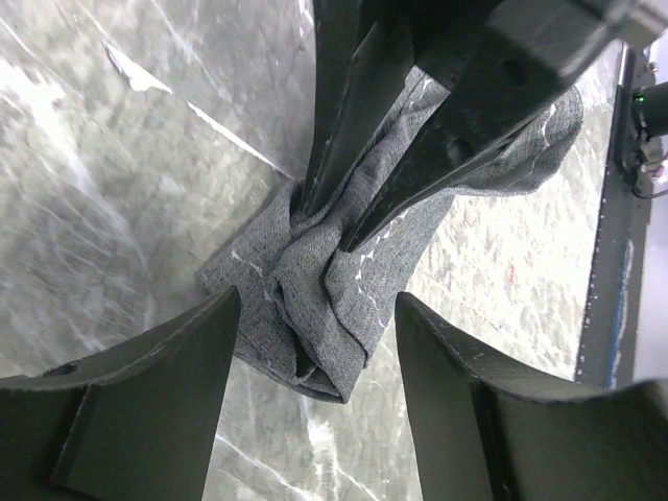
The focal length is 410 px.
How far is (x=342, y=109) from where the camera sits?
137 millimetres

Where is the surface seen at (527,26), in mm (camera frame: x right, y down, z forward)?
(37, -43, 77)

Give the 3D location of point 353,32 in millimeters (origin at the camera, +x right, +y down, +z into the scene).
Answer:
(6, -61, 112)

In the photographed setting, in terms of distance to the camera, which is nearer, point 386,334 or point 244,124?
point 244,124

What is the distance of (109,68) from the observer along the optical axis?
0.548ft

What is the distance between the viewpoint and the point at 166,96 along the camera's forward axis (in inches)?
7.07

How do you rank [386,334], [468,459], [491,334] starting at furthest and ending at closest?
[491,334] > [386,334] > [468,459]

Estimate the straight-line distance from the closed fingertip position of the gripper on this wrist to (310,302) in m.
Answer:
0.016

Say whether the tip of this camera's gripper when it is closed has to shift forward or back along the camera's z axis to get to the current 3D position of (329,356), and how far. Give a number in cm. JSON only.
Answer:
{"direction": "forward", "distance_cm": 2.5}

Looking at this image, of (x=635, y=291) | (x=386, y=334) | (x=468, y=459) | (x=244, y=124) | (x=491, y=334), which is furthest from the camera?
(x=635, y=291)

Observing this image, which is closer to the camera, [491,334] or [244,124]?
[244,124]

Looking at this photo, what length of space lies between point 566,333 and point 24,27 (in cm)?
43.0

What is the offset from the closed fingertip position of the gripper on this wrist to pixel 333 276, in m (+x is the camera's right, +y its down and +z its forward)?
(0.006, -0.008, 0.022)

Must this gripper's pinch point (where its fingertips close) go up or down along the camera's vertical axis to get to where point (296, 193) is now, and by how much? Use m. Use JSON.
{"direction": "up", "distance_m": 0.045}

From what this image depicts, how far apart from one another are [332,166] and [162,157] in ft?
0.248

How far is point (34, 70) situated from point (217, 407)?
14.2 centimetres

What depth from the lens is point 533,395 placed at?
6.0 centimetres

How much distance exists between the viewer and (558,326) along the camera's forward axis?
368 millimetres

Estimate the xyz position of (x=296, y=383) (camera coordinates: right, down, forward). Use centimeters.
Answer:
(-1.5, 5.6, 17.6)

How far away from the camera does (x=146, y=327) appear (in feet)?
0.550

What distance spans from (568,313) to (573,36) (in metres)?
0.366

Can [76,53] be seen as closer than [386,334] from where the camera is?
Yes

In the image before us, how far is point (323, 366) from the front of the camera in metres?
0.176

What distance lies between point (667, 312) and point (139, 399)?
662 mm

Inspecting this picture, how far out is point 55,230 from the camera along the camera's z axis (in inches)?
5.98

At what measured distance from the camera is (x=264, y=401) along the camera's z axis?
0.641 feet

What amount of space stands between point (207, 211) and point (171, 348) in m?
0.105
